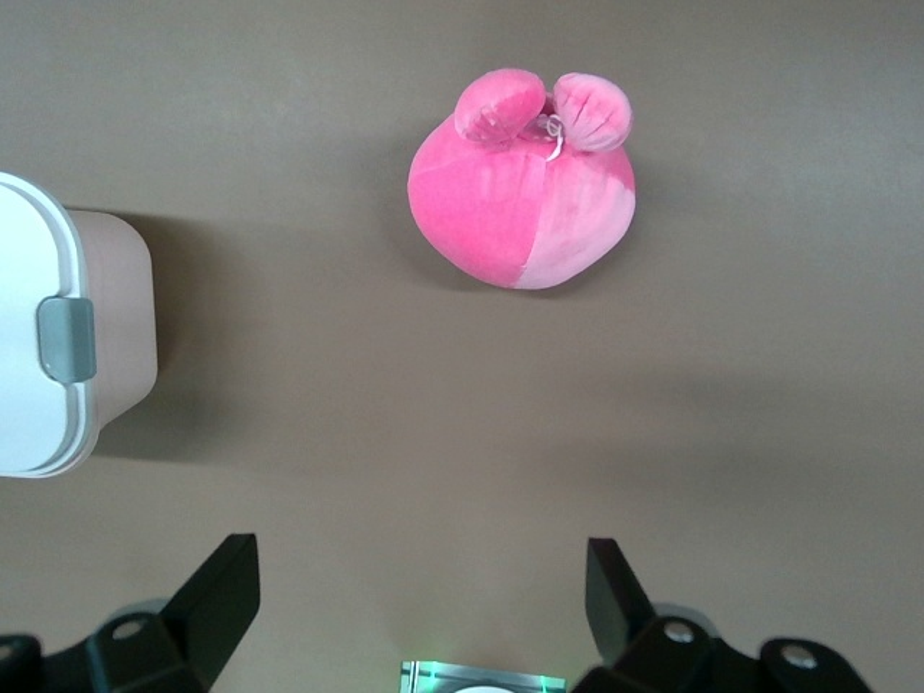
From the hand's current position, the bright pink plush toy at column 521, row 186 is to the right.
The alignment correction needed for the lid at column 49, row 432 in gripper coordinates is 313 mm left and 37 mm down.
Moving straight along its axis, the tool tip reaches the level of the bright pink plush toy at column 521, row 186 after 249 mm.
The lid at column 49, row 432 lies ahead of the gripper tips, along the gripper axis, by 270 mm.
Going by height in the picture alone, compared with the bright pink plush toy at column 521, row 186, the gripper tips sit lower.
